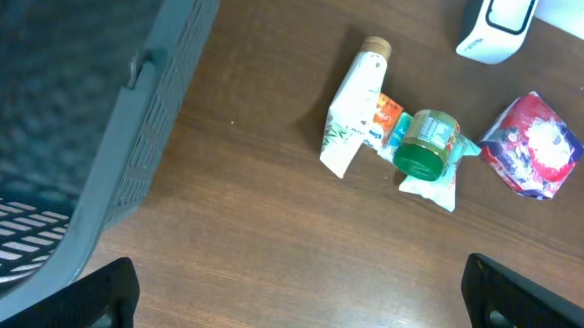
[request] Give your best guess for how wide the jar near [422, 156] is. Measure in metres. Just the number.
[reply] 0.066
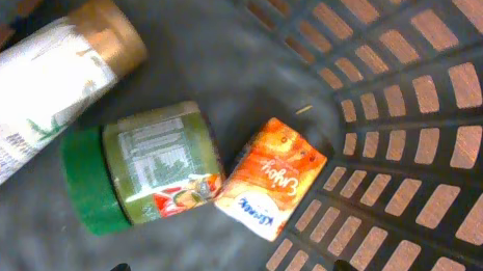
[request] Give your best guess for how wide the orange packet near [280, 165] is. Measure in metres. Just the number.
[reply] 0.053
